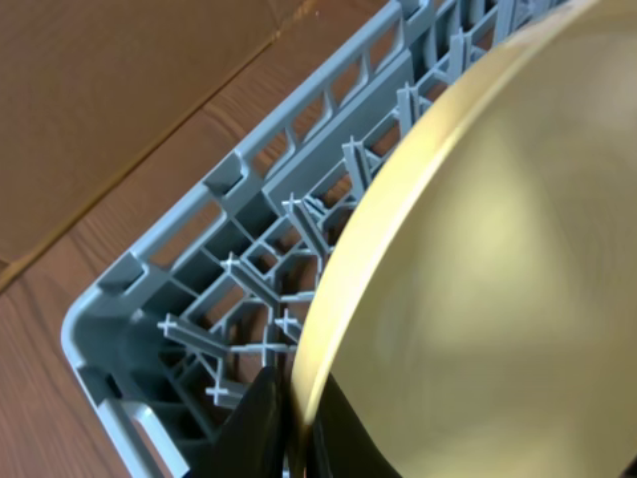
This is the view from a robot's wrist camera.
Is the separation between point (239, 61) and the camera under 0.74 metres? yep
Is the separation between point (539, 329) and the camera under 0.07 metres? nope
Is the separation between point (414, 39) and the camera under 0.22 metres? nope
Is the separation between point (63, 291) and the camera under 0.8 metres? yep
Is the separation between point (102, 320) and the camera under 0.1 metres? nope
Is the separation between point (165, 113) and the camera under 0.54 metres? yep
